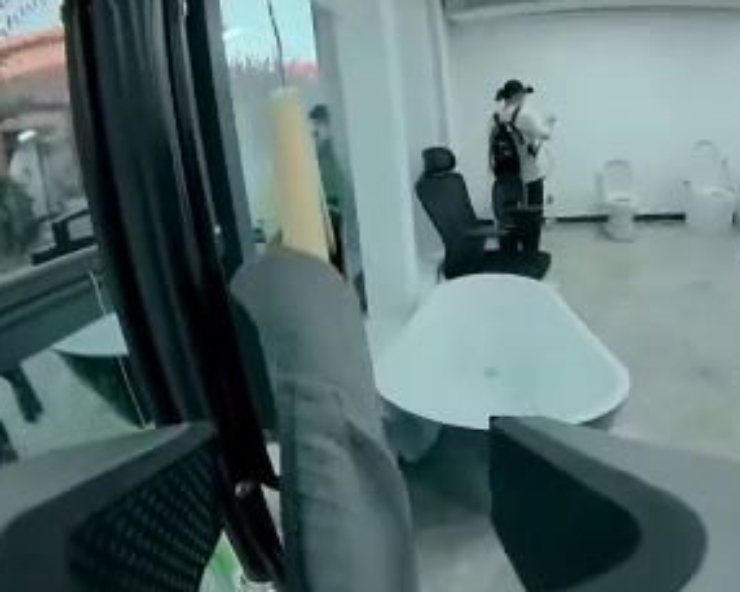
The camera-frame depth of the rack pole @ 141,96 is 0.12 metres.
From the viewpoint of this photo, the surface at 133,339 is 0.15 metres away.
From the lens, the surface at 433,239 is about 2.35 metres away.
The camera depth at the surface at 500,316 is 1.75 metres.
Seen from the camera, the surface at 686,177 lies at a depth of 3.35 metres.
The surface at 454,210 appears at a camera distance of 2.23 metres.
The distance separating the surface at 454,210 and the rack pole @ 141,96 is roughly 2.23 metres.
